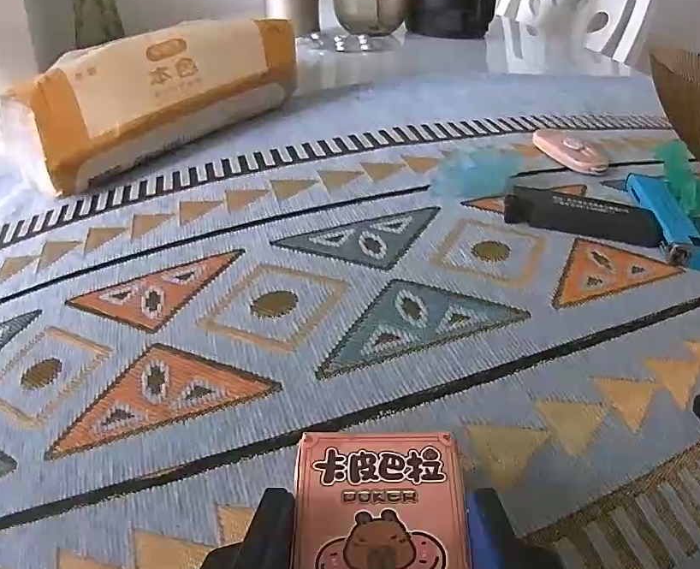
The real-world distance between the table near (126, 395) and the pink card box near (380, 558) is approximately 11.3 cm.
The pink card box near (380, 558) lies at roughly 10.0 cm from the camera.
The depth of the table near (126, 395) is 17.1 cm.
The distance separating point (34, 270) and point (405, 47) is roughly 48.2 cm.
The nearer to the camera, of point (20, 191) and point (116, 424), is point (116, 424).
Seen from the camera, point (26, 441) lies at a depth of 15.4 cm.
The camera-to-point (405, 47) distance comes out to 57.1 cm.
